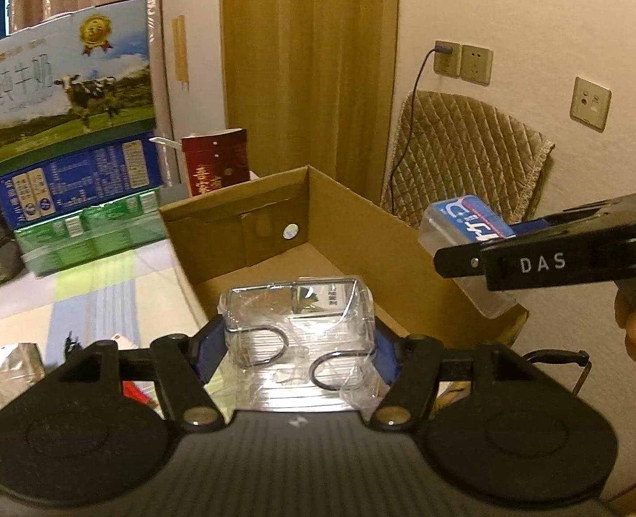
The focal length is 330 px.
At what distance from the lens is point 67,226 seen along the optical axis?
15.64 inches

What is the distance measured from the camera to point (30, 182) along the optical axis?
13.12 inches

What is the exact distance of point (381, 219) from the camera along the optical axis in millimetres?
351

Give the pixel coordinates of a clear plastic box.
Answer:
[298,319]

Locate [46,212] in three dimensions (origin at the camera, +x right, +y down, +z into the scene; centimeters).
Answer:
(-40.9, -6.5, 37.3)

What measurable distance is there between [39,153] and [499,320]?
58.4cm

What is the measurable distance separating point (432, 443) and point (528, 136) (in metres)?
0.69

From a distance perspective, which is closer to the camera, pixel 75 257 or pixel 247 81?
pixel 75 257

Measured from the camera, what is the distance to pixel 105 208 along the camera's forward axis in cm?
42.2

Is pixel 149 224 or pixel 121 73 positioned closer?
pixel 121 73

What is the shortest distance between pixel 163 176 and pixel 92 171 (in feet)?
0.37

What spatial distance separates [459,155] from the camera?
0.70 m

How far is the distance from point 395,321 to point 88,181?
0.47 m

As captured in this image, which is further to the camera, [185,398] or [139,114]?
[139,114]

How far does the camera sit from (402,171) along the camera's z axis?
2.888 feet

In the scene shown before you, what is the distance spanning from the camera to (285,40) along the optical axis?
609mm

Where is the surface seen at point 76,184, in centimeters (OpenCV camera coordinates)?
(-35.3, -10.6, 38.1)

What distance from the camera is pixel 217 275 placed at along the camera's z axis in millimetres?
444
